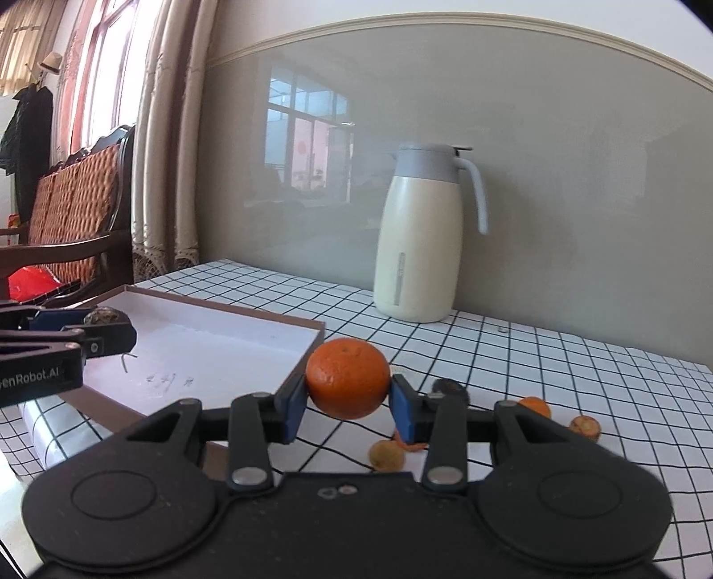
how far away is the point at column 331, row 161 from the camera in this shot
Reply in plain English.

The point at column 331, row 161 appears at a camera distance of 61.5 centimeters.

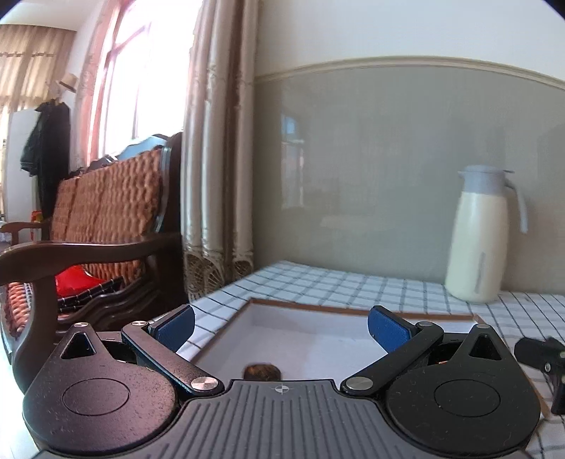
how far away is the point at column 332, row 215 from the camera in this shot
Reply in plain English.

The point at column 332, row 215 appears at a camera distance of 66.1 centimeters.

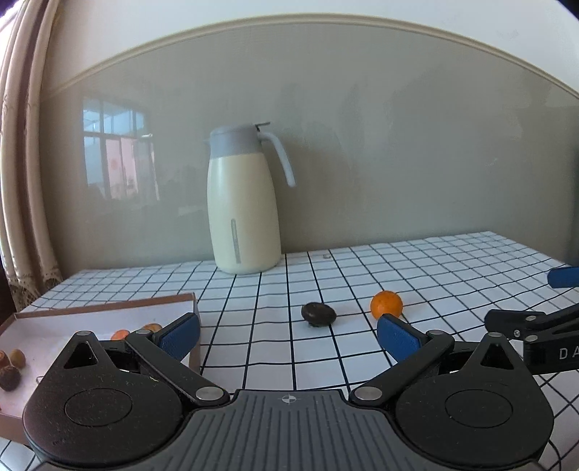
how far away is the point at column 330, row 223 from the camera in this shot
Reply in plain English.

The point at column 330, row 223 appears at a camera distance of 59.3 centimeters.

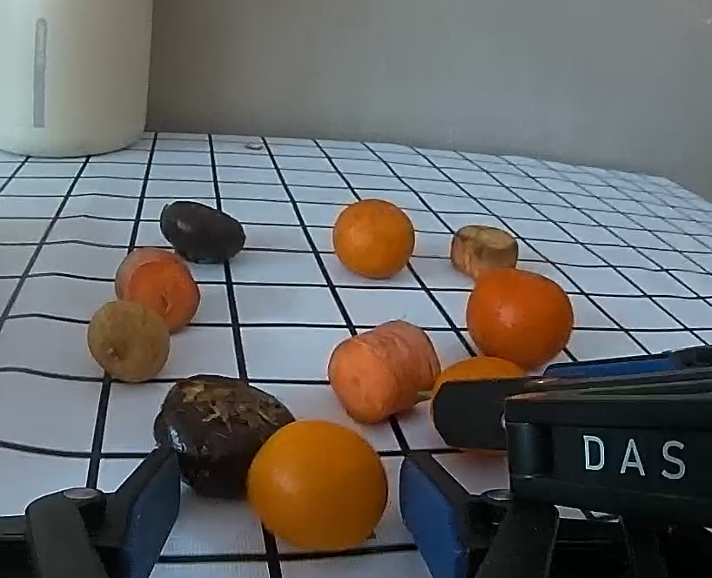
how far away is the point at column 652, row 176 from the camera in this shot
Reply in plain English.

The point at column 652, row 176 appears at a camera distance of 69.2 centimeters.

